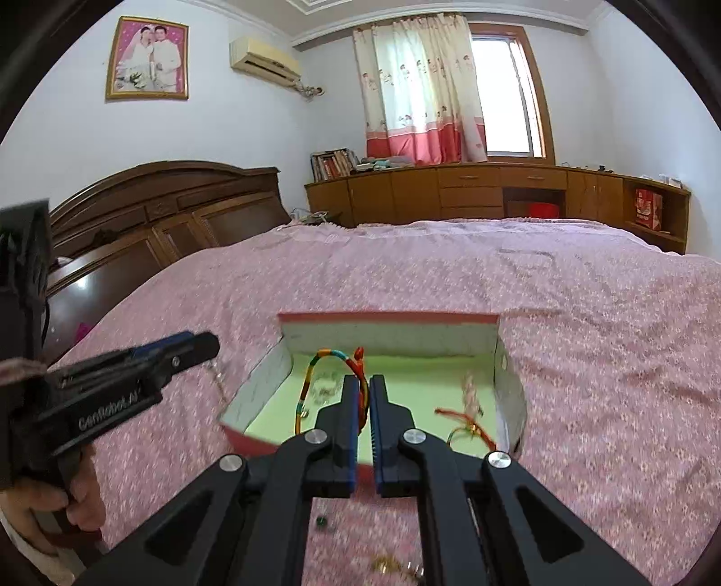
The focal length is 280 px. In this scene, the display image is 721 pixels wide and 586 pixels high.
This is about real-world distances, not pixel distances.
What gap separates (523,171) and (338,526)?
2331mm

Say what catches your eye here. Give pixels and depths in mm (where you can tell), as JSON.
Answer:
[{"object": "clear bead bracelet", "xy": [326, 388]}, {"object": "multicoloured cord bracelet", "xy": [310, 368]}, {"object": "red cord bracelet", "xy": [483, 434]}, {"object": "box", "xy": [387, 318], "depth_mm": 309}]

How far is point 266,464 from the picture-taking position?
7.0 centimetres

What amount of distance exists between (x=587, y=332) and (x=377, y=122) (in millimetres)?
2521

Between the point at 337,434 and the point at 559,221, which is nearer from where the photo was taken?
the point at 337,434

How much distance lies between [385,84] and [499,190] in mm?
1403

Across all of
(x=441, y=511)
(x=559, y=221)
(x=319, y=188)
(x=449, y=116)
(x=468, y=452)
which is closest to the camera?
(x=441, y=511)

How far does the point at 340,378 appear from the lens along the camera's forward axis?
1.110 ft

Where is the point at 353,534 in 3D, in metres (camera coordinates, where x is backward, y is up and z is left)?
(-0.165, -0.172, 0.006)

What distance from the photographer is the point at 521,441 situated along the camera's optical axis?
16.1 cm

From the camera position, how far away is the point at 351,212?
2.240 m

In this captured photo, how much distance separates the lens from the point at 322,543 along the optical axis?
160 millimetres

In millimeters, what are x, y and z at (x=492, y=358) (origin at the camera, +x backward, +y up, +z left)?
(-291, -52, -151)

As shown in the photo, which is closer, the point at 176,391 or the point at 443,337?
the point at 443,337

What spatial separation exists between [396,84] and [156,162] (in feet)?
6.824

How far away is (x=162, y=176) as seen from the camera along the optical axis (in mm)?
935

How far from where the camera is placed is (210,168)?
1.194m

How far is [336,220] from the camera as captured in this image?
2.082m
